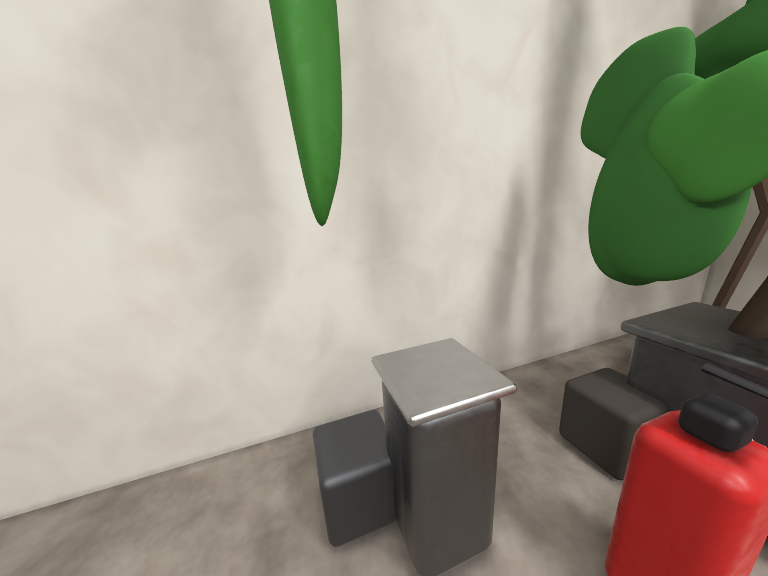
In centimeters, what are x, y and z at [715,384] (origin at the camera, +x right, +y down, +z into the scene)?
(141.0, 41.1, 118.9)

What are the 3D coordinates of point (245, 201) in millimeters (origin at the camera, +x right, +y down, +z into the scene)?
(-715, -446, 1441)

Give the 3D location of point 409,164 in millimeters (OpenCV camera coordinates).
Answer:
(153, -743, 1680)

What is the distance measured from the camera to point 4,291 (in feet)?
4.002

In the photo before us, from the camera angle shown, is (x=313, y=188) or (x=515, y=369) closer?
(x=313, y=188)

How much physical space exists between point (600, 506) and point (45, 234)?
109.93 inches

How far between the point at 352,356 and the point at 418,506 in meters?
1.009

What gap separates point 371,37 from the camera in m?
1.450

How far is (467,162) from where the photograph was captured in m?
1.804

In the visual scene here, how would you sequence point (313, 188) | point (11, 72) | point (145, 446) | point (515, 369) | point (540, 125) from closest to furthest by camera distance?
1. point (313, 188)
2. point (11, 72)
3. point (145, 446)
4. point (540, 125)
5. point (515, 369)

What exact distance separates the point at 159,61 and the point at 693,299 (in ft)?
16.295

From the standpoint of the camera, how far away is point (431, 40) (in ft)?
5.088

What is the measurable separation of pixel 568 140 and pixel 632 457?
80.51 inches

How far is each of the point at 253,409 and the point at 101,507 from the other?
817 mm

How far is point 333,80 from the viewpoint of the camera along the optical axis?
33.83 inches

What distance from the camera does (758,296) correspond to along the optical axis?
1.184 m

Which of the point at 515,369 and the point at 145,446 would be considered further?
the point at 515,369

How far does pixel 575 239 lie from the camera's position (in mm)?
2295

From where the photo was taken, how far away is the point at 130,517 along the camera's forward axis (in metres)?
1.395

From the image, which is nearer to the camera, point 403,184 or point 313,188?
point 313,188

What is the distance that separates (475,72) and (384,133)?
0.692 metres

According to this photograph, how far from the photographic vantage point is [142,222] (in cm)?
132.1

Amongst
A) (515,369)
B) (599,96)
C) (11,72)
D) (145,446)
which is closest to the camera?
(11,72)
